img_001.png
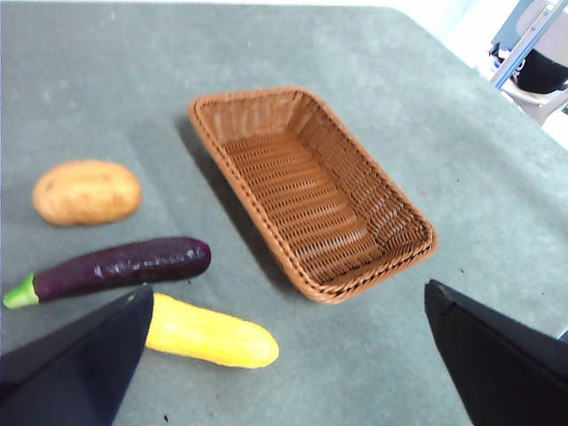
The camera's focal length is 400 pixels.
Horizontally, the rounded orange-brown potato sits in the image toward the left.
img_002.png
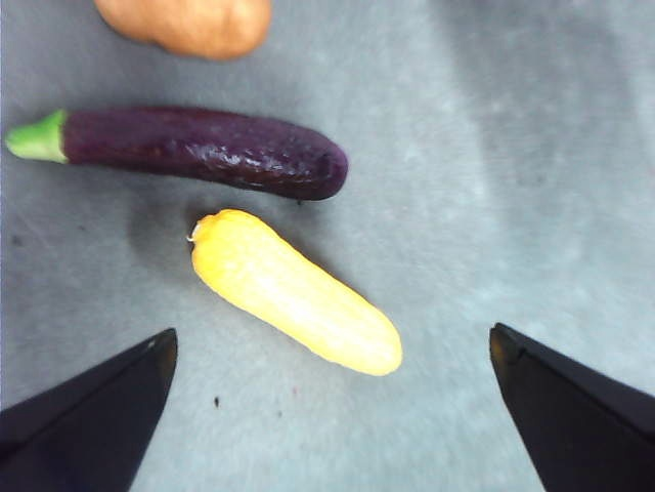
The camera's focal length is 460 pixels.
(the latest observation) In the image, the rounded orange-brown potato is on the left.
